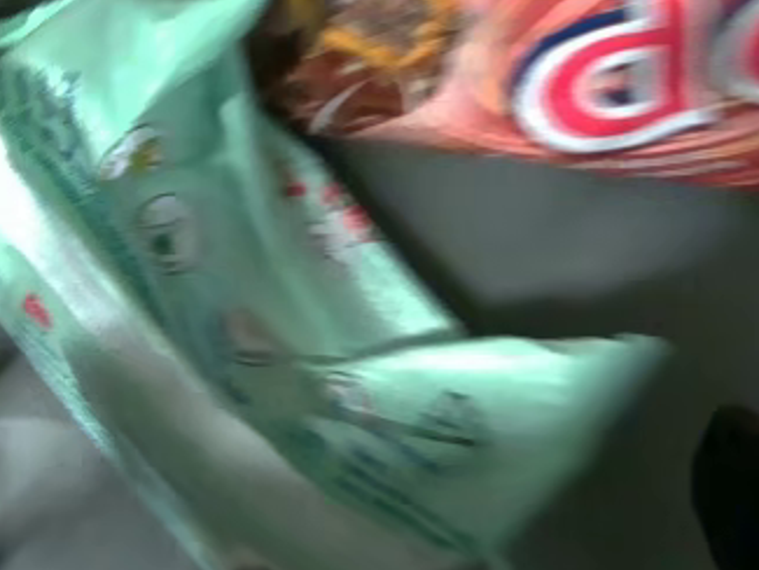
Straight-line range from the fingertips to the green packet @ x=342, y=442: 1 centimeter.
